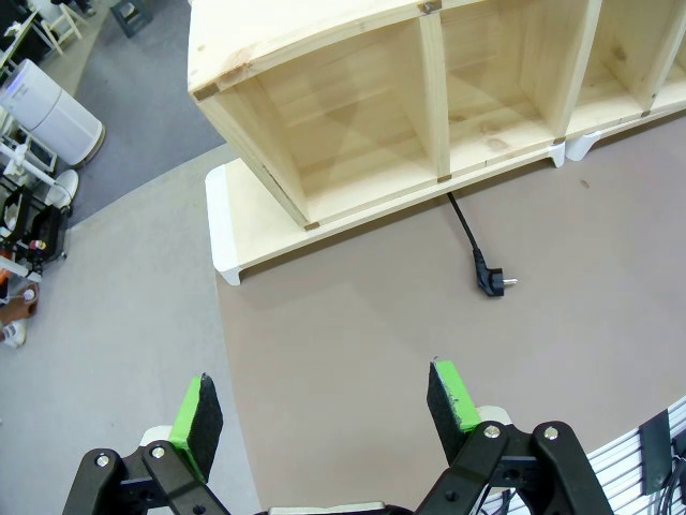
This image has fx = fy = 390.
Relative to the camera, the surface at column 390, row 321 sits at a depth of 0.515 metres.
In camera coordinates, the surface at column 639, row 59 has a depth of 0.399 metres.
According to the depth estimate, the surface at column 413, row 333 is 0.502 metres from the camera.
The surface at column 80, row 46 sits 2.959 metres from the camera.
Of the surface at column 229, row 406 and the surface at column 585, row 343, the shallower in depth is the surface at column 585, row 343.
